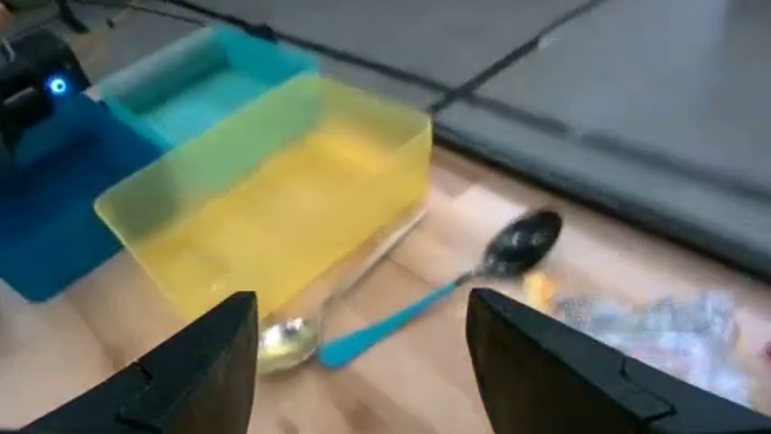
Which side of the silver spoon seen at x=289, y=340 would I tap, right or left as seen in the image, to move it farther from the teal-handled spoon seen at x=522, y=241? right
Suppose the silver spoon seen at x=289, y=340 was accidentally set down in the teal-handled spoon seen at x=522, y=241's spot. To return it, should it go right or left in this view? left
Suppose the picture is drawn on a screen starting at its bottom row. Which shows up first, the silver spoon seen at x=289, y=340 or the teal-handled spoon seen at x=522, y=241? the silver spoon
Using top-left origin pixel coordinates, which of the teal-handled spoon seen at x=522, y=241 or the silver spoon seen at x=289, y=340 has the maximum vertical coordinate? the silver spoon
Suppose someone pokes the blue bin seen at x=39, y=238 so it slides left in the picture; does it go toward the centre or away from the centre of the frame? away from the centre
